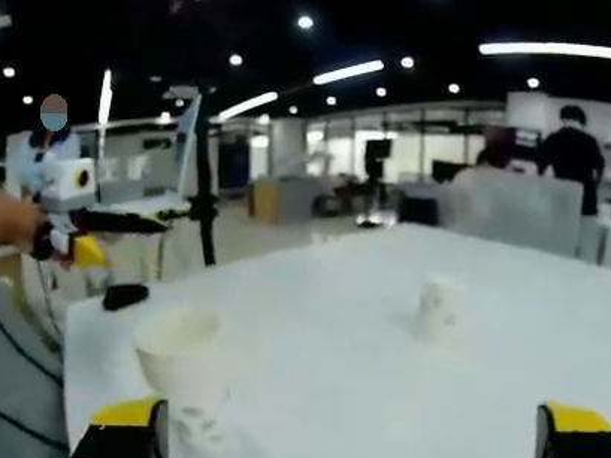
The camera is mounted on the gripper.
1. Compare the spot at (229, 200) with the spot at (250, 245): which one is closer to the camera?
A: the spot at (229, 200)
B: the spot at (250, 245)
B
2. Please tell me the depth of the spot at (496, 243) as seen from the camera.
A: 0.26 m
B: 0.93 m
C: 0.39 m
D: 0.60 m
B
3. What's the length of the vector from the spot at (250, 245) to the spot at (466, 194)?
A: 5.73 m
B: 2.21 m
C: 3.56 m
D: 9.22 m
C
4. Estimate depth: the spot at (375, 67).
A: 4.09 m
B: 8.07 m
A
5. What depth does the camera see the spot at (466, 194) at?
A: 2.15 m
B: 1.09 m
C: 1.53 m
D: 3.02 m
B
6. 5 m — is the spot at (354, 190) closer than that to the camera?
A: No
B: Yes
A
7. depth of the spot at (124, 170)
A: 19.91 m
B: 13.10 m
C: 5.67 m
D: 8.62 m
C
